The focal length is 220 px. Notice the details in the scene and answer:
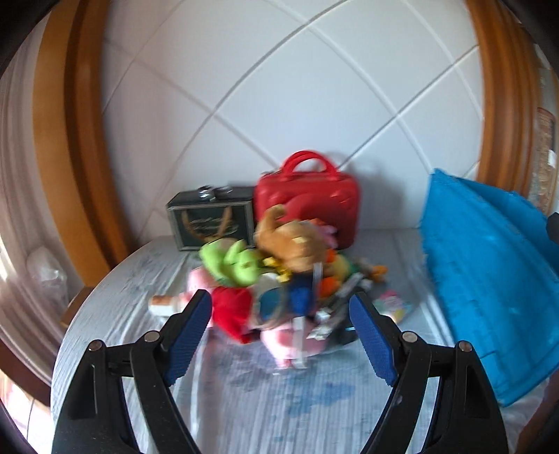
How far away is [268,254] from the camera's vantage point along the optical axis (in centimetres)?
47.2

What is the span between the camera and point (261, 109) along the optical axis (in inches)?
22.23

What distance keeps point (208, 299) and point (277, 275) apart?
281 mm

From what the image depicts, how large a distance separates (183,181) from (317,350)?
65.1 centimetres

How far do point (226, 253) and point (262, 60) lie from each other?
0.569m

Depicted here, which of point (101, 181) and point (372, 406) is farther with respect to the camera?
point (101, 181)

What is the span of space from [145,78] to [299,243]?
0.740 meters

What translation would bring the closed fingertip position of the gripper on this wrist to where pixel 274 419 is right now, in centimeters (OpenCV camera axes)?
(-0.6, 27.0, 12.9)

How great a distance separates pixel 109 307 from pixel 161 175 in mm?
475

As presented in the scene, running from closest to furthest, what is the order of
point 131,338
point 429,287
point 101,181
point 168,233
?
point 131,338 < point 429,287 < point 101,181 < point 168,233

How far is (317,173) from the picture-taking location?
57.4 centimetres

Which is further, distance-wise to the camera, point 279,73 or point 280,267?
point 279,73

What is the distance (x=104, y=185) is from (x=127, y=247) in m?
0.270

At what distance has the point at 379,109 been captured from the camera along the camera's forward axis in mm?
550

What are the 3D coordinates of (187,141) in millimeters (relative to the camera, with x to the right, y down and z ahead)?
(-296, -307, 607)

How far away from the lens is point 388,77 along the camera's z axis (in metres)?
0.485

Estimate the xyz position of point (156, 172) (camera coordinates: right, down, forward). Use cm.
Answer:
(-43.6, -22.7, 65.2)

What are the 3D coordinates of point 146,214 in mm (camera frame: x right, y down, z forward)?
(-524, -84, 736)

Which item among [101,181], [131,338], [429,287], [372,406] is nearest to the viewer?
[372,406]

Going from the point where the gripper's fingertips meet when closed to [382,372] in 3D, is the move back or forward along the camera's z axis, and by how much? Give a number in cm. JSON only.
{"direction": "back", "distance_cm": 6.6}

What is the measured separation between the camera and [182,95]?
1.719 feet

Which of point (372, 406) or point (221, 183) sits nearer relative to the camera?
point (372, 406)

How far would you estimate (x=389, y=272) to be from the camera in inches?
21.86

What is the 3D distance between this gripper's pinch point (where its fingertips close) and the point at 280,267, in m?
0.274

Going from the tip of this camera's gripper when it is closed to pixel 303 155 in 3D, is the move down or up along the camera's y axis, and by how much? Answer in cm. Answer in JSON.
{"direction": "up", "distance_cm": 25.3}

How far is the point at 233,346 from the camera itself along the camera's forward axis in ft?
1.290

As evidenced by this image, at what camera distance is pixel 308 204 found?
0.543m
